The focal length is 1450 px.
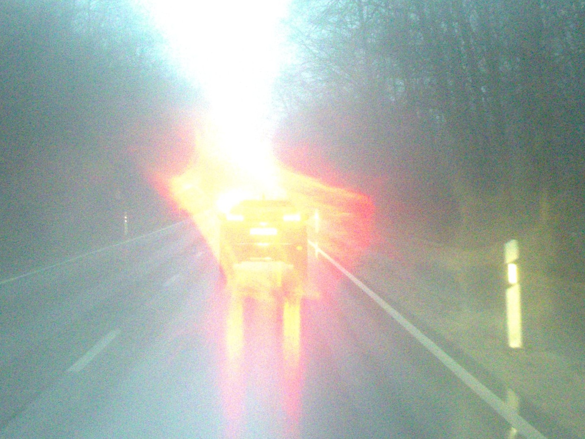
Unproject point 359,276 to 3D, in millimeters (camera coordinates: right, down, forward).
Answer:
(1302, 1084, 27990)

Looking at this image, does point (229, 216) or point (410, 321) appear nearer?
point (410, 321)

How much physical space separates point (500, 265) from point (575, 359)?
1166 mm

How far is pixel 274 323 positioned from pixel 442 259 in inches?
530

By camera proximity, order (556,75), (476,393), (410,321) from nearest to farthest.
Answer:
(476,393)
(410,321)
(556,75)

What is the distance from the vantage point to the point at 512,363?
13.9 m

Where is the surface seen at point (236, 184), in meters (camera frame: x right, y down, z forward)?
(-1.06, -0.65, 27.66)

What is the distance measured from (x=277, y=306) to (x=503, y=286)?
13517 mm

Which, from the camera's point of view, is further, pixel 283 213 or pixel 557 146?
pixel 557 146

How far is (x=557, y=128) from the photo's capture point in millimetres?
39148

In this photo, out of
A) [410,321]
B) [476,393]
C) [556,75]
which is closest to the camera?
[476,393]

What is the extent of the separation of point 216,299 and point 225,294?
0.68 feet

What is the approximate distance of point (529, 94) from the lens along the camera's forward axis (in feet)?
129

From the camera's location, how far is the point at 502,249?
1448cm

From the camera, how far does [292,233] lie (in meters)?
27.7

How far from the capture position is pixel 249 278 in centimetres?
2769

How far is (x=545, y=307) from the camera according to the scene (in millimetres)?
14402

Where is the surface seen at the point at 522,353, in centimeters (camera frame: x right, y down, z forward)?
(225, 130, 1428)

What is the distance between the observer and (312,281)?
91.1 ft

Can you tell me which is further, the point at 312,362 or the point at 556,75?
the point at 556,75

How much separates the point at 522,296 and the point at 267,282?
1373cm

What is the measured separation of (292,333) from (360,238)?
2209 millimetres

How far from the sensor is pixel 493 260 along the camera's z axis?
14414 millimetres
